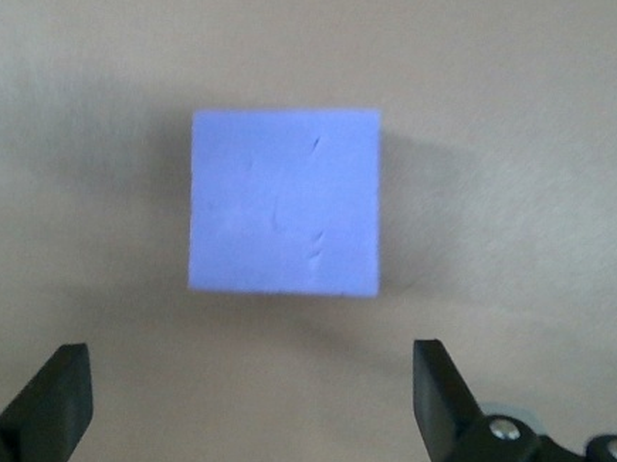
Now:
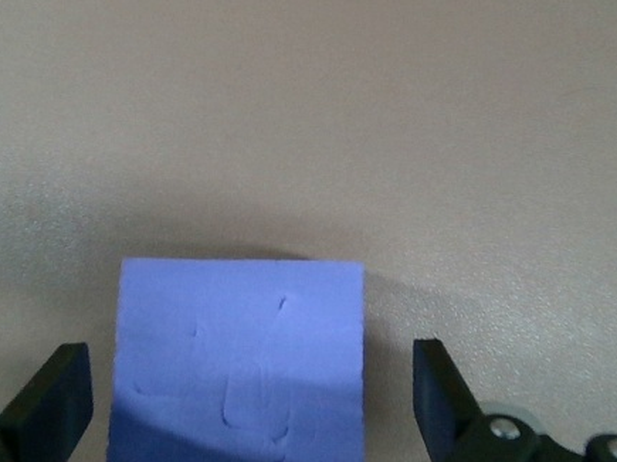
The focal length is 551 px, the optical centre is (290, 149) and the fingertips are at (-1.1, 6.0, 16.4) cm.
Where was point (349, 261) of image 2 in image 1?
[369, 109]
